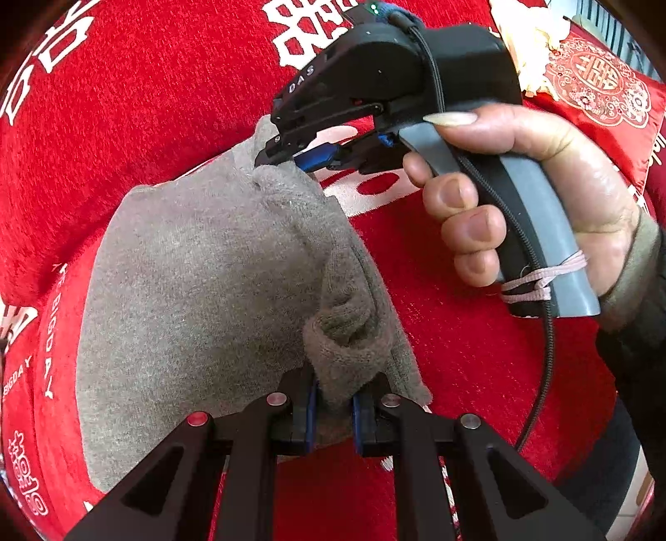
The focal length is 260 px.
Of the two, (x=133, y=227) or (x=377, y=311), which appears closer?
(x=377, y=311)

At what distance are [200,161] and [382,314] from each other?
0.35m

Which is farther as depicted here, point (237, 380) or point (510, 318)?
point (510, 318)

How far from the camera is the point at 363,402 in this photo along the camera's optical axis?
0.08 meters

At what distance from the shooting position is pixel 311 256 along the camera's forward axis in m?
0.14

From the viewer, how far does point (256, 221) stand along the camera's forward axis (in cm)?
15.6

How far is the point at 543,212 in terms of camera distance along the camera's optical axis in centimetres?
7.1

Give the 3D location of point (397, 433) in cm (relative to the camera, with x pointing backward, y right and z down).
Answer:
(-6.7, 1.9, 4.5)

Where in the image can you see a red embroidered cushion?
(595,83)

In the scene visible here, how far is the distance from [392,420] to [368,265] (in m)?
0.07

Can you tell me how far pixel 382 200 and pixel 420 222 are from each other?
3.8cm

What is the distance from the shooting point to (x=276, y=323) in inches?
5.08

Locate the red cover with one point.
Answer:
[125, 125]

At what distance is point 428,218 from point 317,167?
0.314 feet

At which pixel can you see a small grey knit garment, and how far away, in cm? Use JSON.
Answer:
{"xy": [187, 291], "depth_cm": 13.7}

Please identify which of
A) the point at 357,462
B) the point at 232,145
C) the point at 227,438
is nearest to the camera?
the point at 227,438

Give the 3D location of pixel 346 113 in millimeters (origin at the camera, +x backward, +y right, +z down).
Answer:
(-115, 6, -91)

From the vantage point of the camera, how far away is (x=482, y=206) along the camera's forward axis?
8.3cm

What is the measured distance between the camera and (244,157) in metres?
0.19

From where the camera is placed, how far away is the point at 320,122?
4.83 inches
